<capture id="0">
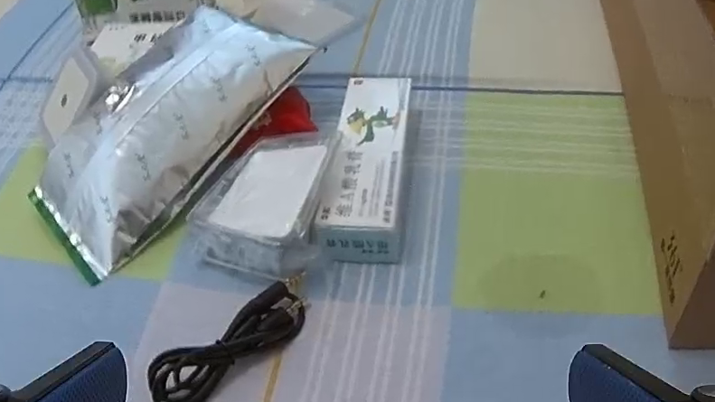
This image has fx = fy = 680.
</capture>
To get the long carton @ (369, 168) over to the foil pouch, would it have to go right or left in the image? Left.
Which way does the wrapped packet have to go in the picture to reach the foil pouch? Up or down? Up.
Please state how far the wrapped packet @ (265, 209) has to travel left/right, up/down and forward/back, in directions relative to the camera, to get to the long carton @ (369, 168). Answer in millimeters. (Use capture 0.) 51 mm right; 20 mm up; 28 mm forward.
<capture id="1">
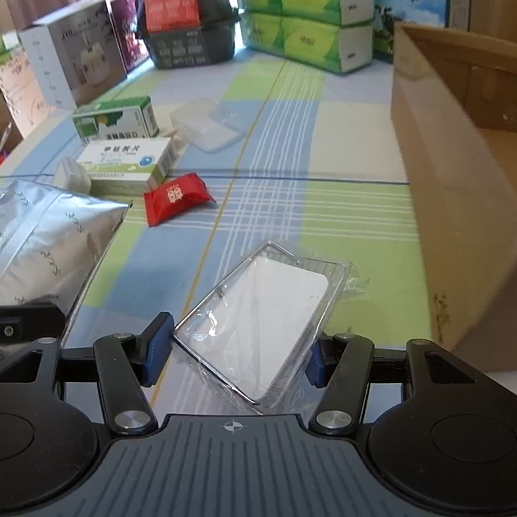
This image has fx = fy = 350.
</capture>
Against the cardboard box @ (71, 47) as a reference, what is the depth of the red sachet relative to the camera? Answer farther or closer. Closer.
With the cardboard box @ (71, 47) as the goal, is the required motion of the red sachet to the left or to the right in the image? Left.
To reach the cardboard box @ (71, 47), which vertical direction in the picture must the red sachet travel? Up.
